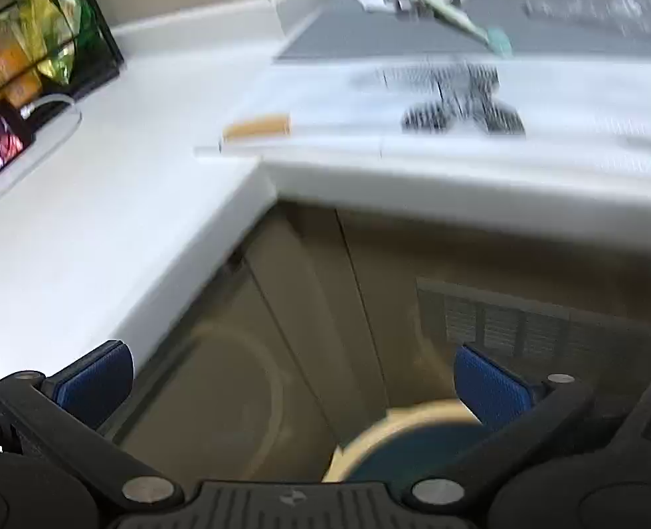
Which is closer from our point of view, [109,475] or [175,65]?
[109,475]

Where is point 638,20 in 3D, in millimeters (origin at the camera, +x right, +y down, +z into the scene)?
(321, -236, 378)

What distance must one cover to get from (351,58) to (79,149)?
31.1 cm

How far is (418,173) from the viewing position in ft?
0.995

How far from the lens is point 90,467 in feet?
0.210

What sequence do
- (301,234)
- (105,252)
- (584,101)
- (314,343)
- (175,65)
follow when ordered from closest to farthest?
1. (584,101)
2. (105,252)
3. (301,234)
4. (314,343)
5. (175,65)

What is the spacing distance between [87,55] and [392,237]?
54.7 cm

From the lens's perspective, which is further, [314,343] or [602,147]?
[314,343]

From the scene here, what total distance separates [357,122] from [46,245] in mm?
270

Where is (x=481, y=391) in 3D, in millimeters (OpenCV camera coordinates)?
(42, 34, 124)

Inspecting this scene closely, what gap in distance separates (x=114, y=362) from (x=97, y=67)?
664mm

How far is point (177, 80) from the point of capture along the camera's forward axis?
1.806 feet

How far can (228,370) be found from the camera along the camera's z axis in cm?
39.1

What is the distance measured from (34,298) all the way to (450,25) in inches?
18.21

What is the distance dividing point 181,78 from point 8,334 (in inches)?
15.06

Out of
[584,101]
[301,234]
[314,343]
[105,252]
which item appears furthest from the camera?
[314,343]

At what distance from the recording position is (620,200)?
24.3 cm

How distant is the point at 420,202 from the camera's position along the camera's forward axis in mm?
320

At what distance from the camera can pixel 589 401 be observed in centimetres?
8.6

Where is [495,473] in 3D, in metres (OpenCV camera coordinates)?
(0.026, 0.031, 0.066)

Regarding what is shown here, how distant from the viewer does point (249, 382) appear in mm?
419

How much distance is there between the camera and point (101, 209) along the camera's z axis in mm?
378

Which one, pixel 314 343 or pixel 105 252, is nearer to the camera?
pixel 105 252
